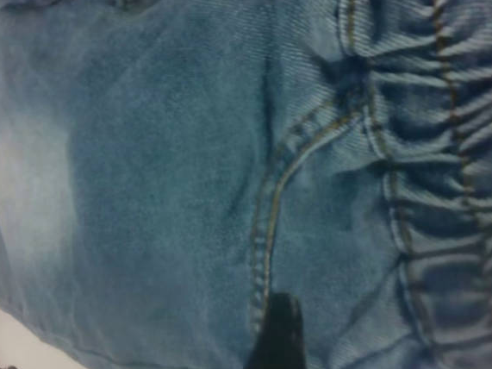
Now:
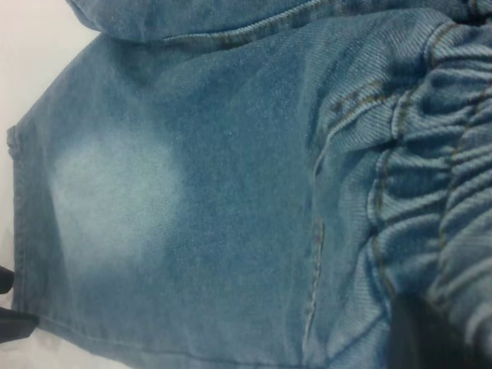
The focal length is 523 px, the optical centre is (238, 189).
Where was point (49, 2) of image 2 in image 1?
out of view
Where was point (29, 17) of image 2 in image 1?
out of view
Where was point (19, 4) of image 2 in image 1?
out of view
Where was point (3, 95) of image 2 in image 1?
out of view
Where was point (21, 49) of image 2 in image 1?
out of view
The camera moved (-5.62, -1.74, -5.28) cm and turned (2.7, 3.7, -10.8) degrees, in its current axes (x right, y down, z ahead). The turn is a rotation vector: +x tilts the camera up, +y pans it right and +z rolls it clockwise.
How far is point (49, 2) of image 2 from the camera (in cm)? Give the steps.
Same point in image 1: out of view, so can't triangulate
Depth by eye ≈ 46.6 cm
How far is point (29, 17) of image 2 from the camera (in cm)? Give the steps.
Same point in image 1: out of view, so can't triangulate
Depth by eye ≈ 49.6 cm
